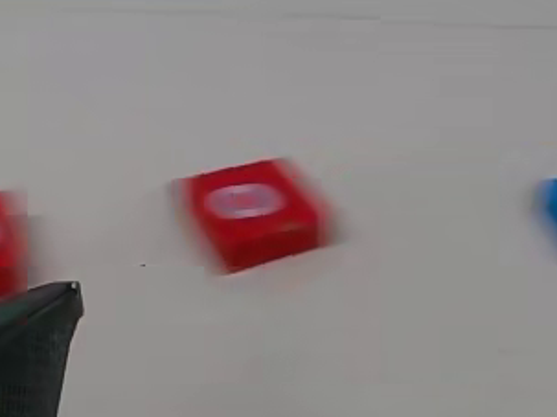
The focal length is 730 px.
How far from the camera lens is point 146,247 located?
19.8 cm

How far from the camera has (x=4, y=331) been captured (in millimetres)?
76

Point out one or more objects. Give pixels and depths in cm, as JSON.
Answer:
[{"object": "loose blocks", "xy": [254, 214], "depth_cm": 19.4}]

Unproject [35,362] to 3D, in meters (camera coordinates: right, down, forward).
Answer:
(-0.029, 0.018, 0.084)

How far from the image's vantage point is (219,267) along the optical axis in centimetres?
19.3

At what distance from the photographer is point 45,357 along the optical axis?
0.290 ft

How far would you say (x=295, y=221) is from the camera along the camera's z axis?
0.633 feet

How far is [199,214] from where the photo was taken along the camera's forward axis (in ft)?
0.635

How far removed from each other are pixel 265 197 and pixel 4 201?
70mm

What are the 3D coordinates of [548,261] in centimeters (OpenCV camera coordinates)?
(7.4, 1.5, 20.3)

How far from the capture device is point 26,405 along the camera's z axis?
80mm

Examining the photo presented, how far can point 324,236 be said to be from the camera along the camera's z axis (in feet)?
0.668

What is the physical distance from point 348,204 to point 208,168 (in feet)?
0.149
